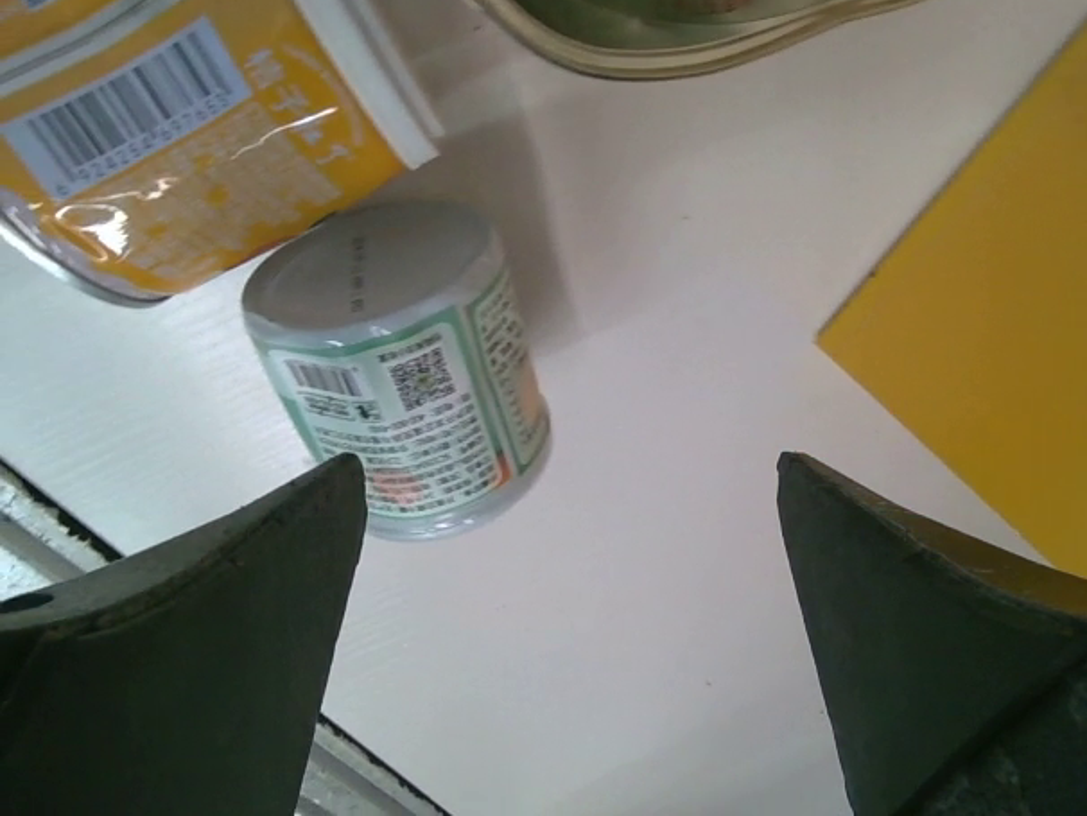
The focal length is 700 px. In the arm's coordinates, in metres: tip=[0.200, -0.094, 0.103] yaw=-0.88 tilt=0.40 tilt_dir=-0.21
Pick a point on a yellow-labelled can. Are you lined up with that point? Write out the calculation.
Yellow-labelled can: at (164, 119)
Going straight down, the gripper lands at: (519, 366)
Gap right in the image ≈ -0.060 m
Gap up in the image ≈ 0.072 m
Image right, in the arm's axes = (cos(yaw), sin(yaw)) = (cos(-0.88), sin(-0.88)) = (0.637, -0.771)
Image up, in the arm's axes = (-sin(yaw), cos(yaw)) = (0.771, 0.637)
Move = gap right × image right + gap up × image up = -0.060 × (0.637, -0.771) + 0.072 × (0.771, 0.637) = (0.017, 0.092) m
New position = tip + move = (0.200, -0.094) + (0.017, 0.092) = (0.217, -0.002) m
Length of the move = √(0.017² + 0.092²) = 0.094 m
Lined up (within 0.02 m)? 0.094 ≥ 0.02, so no
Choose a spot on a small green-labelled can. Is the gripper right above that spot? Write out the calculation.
Small green-labelled can: at (400, 368)
Going straight down, the gripper lands at: (519, 366)
Gap right in the image ≈ -0.030 m
Gap up in the image ≈ 0.014 m
Image right, in the arm's axes = (cos(yaw), sin(yaw)) = (cos(-0.88), sin(-0.88)) = (0.637, -0.771)
Image up, in the arm's axes = (-sin(yaw), cos(yaw)) = (0.771, 0.637)
Move = gap right × image right + gap up × image up = -0.030 × (0.637, -0.771) + 0.014 × (0.771, 0.637) = (-0.008, 0.032) m
New position = tip + move = (0.200, -0.094) + (-0.008, 0.032) = (0.192, -0.062) m
Length of the move = √((-0.008)² + 0.032²) = 0.033 m
Lined up (within 0.02 m)? 0.033 ≥ 0.02, so no
